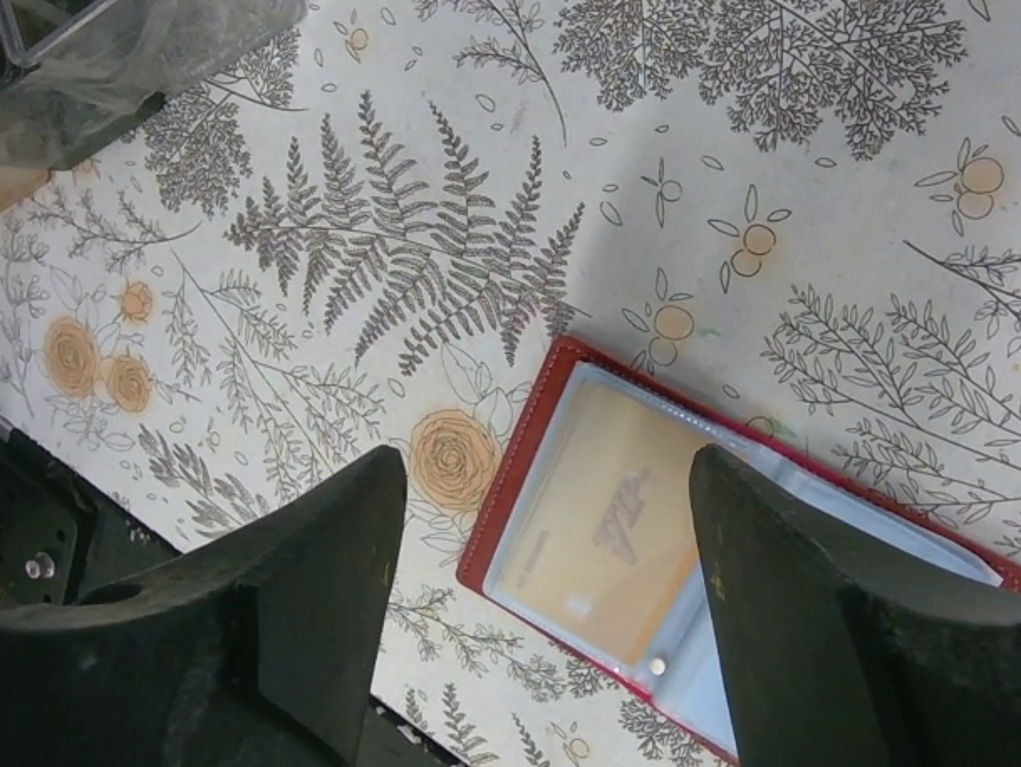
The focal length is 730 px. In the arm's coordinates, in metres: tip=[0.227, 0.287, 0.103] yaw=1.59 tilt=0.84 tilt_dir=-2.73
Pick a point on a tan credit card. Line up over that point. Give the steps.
Tan credit card: at (599, 564)
Going straight down, the gripper lands at: (659, 401)
Offset right in the image ≈ -0.020 m
Offset up in the image ≈ -0.057 m
Image right, in the arm's axes = (cos(yaw), sin(yaw)) = (cos(1.59), sin(1.59)) = (-0.019, 1.000)
Image up, in the arm's axes = (-sin(yaw), cos(yaw)) = (-1.000, -0.019)
Move = offset right · image right + offset up · image up = -0.020 · (-0.019, 1.000) + (-0.057) · (-1.000, -0.019) = (0.057, -0.019) m
Goal = tip + move = (0.227, 0.287) + (0.057, -0.019) = (0.284, 0.268) m
Distance to move = √(0.057² + (-0.019)²) = 0.060 m
Lined up before moving (within 0.02 m)? 0.060 ≥ 0.02, so no
